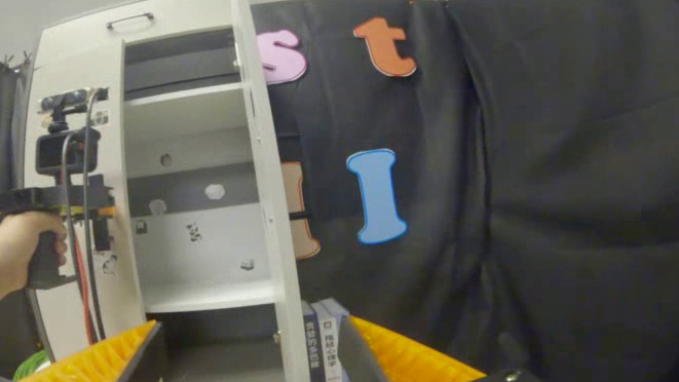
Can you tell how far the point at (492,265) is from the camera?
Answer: Approximately 103.7 centimetres.
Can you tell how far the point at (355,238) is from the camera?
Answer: Approximately 97.5 centimetres.
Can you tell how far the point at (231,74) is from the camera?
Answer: Approximately 81.4 centimetres.
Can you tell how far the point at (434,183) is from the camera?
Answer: Approximately 101.2 centimetres.
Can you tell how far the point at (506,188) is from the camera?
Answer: Approximately 97.1 centimetres.
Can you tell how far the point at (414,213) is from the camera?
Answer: Approximately 101.0 centimetres.
